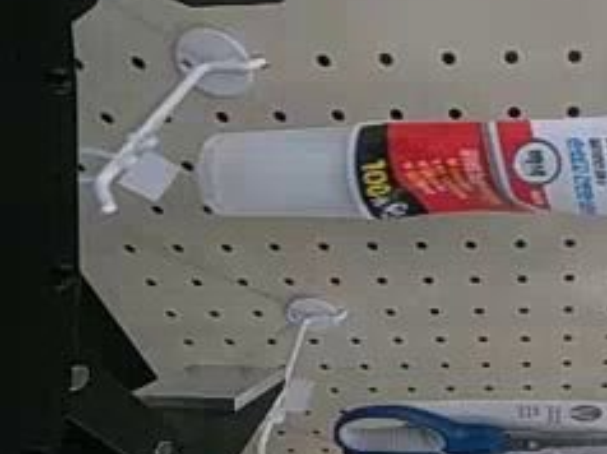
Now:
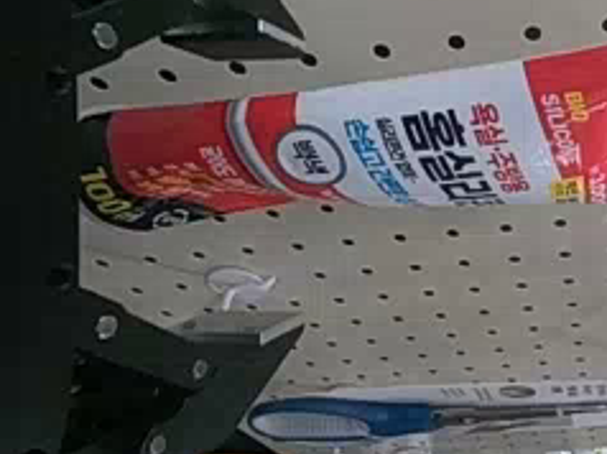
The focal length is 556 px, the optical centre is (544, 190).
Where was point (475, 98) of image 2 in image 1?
out of view
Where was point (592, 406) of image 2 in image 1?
out of view
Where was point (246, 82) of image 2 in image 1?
hidden
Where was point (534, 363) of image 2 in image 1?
hidden
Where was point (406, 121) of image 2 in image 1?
out of view
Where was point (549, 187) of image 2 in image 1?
out of view
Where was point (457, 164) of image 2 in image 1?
out of view
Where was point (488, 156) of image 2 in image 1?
out of view
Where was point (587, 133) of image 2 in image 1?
out of view
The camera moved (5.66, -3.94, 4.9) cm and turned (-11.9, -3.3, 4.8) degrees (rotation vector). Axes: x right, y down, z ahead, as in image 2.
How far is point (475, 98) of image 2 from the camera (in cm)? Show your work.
Same point in image 1: out of view, so can't triangulate
Depth ≈ 11.6 cm
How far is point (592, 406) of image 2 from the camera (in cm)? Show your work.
Same point in image 1: out of view, so can't triangulate
Depth ≈ 26.4 cm
